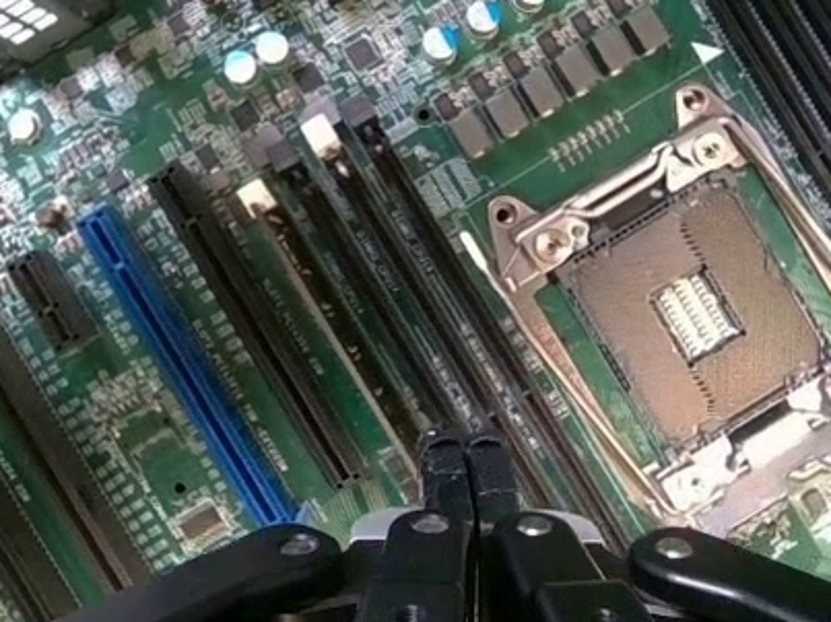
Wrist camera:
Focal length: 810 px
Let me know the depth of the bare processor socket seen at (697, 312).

Roughly 20.6 cm.

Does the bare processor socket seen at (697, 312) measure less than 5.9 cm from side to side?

No

